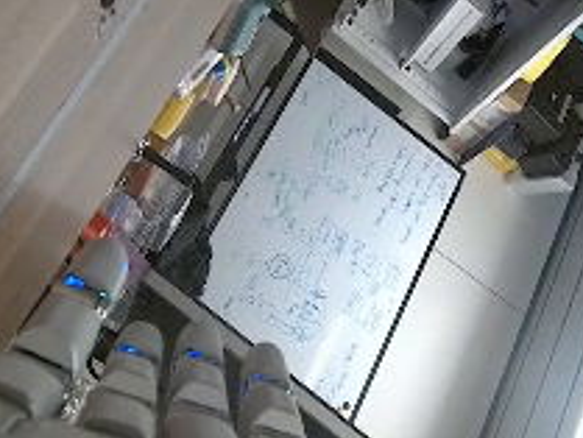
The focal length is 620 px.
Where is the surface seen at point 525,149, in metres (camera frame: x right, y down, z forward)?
(1.013, -0.265, 2.638)

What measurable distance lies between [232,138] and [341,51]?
59.6 cm

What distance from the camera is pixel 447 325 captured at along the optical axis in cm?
258.3

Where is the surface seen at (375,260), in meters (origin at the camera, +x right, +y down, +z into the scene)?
(0.328, 0.157, 2.347)

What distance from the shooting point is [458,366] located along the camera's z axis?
255.4 centimetres

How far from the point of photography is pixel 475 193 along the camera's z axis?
2.762m

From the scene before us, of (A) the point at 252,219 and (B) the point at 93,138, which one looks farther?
(A) the point at 252,219

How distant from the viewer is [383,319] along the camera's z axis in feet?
7.542

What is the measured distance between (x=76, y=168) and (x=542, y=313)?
8.211 ft

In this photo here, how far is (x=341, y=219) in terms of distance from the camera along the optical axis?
234.7cm

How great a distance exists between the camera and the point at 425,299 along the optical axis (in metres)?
2.577

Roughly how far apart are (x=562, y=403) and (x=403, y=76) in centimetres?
134.7

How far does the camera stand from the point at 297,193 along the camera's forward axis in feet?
7.610

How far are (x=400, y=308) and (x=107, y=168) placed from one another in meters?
1.875

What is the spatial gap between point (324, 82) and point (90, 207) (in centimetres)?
194.0

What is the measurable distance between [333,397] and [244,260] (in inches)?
21.85

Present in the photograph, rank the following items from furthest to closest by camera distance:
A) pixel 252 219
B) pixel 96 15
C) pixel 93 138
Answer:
1. pixel 252 219
2. pixel 93 138
3. pixel 96 15

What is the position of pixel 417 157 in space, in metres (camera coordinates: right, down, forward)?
(0.514, -0.216, 2.502)

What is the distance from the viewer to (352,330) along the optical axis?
2.254 metres

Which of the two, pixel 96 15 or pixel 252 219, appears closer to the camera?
pixel 96 15

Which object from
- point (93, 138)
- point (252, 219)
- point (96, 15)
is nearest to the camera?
point (96, 15)

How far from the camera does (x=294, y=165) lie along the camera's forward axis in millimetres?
2345
